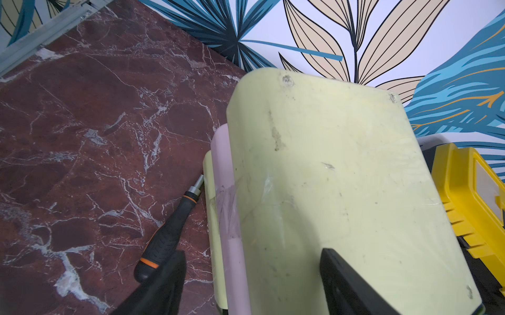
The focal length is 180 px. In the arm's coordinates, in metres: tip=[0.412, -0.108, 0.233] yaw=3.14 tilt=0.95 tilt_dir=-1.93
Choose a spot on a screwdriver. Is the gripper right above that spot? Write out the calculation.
Screwdriver: pixel (162, 245)
Going straight down, the gripper lands at: (246, 255)
Offset right in the image ≈ -0.042 m
Offset up in the image ≈ -0.001 m
Image right, in the arm's axes = (cos(yaw), sin(yaw)) = (cos(3.14), sin(3.14)) = (-1.000, 0.002)
Image up, in the arm's axes = (-sin(yaw), cos(yaw)) = (-0.002, -1.000)
Move = offset right * image right + offset up * image up = -0.042 * (-1.000, 0.002) + (-0.001) * (-0.002, -1.000) = (0.042, 0.001) m
Target = tip + move = (0.412, -0.108) + (0.042, 0.001) = (0.454, -0.107) m
Length of the move = sqrt(0.042^2 + 0.001^2) = 0.042 m
Lined up (within 0.02 m)? 0.042 >= 0.02, so no
